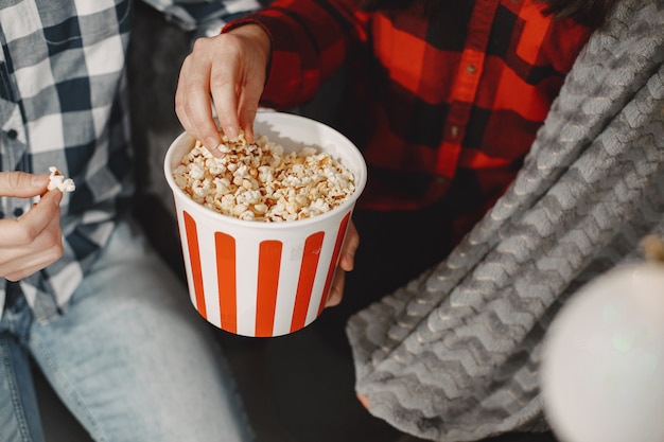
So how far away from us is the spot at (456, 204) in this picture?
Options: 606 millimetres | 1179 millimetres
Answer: 1179 millimetres
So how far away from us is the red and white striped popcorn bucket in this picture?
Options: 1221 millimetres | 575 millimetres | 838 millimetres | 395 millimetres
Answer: 838 millimetres
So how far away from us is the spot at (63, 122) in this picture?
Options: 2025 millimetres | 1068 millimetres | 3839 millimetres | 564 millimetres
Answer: 1068 millimetres
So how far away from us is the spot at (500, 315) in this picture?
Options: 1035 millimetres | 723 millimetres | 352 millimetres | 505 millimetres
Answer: 1035 millimetres
